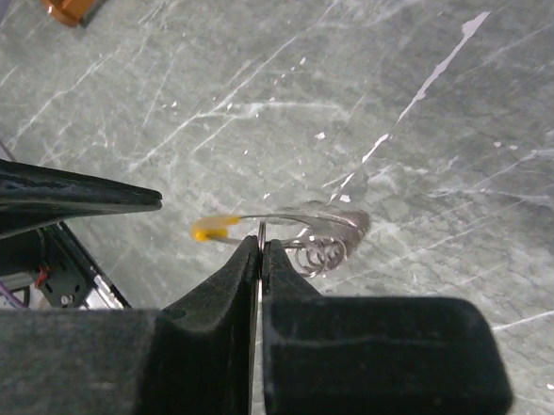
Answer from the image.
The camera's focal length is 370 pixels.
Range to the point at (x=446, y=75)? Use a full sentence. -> From the viewpoint of this photo, the point at (x=446, y=75) is 28.2 cm away.
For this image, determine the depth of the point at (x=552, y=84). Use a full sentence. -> In camera coordinates, the point at (x=552, y=84) has a depth of 25.6 cm.
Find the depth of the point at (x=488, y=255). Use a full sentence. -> Measured from the camera, the point at (x=488, y=255) is 27.7 cm away.
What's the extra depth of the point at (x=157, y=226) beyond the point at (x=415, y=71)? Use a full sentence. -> Depth-wise, the point at (x=157, y=226) exceeds the point at (x=415, y=71) by 11.0 cm.
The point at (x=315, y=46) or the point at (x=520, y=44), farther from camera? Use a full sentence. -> For the point at (x=315, y=46) versus the point at (x=520, y=44), the deeper object is the point at (x=315, y=46).
